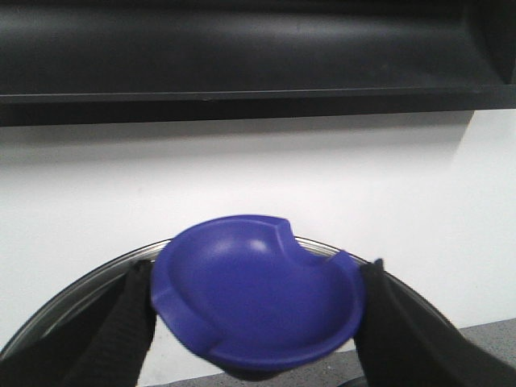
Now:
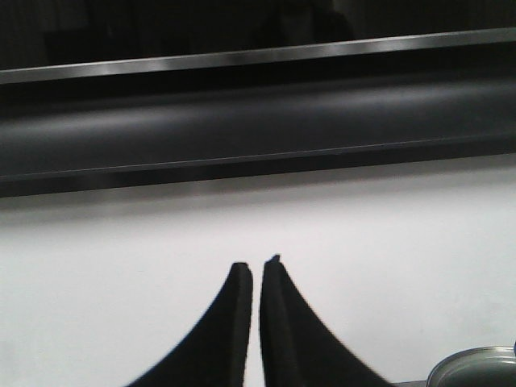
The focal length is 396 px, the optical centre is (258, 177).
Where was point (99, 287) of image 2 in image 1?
out of view
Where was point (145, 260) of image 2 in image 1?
out of view
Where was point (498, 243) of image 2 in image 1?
[392, 213]
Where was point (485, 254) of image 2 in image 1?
[378, 225]
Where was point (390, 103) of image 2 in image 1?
[286, 36]
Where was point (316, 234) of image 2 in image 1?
[187, 202]
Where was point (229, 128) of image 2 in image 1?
[45, 49]
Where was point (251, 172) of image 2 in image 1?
[80, 119]
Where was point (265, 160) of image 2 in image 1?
[101, 102]
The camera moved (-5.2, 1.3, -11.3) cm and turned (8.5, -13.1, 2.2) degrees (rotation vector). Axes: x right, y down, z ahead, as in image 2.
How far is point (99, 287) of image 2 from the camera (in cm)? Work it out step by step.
Match in image 1: out of view, so can't triangulate
Estimated depth ≈ 50.8 cm
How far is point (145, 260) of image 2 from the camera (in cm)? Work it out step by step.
Match in image 1: out of view, so can't triangulate
Estimated depth ≈ 50.4 cm
